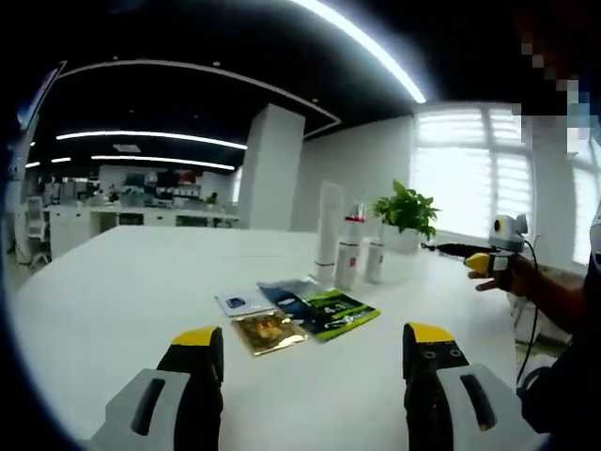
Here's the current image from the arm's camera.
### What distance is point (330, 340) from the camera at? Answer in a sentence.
The photo places point (330, 340) at a depth of 0.19m.

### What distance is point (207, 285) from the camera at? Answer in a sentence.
The photo places point (207, 285) at a depth of 0.28m.

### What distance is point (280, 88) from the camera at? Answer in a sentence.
The photo places point (280, 88) at a depth of 2.26m.

